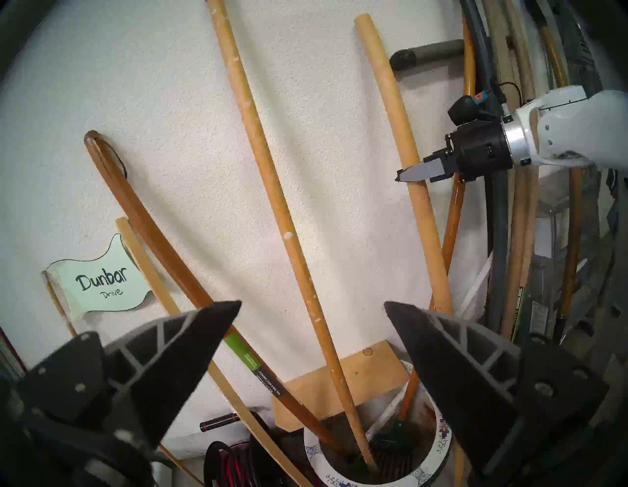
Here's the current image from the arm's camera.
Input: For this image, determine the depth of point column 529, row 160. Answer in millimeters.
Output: Approx. 259 mm.
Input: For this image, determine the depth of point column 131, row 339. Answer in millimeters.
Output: Approx. 67 mm.
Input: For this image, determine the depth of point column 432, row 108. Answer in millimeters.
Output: Approx. 461 mm.
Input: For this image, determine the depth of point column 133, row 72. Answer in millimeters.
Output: Approx. 309 mm.
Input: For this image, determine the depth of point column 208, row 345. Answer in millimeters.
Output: Approx. 90 mm.
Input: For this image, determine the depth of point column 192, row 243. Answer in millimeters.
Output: Approx. 446 mm.
